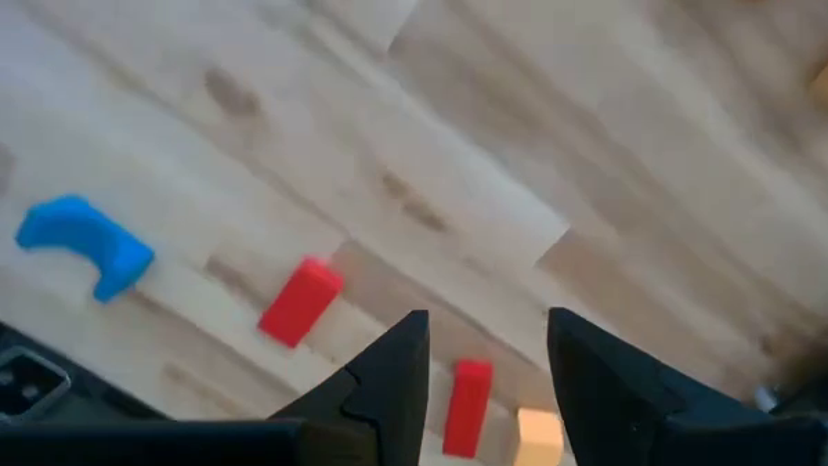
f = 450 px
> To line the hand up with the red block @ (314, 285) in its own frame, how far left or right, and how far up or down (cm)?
left: 10, then down: 7
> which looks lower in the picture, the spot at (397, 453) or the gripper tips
the spot at (397, 453)
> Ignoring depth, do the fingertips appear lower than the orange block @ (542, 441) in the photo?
no
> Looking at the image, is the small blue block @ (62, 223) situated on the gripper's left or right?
left
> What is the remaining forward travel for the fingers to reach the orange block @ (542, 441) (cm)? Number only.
14
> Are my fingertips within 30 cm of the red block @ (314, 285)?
yes
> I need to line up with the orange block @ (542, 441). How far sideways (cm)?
right: 5
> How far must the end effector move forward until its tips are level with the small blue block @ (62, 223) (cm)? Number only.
17
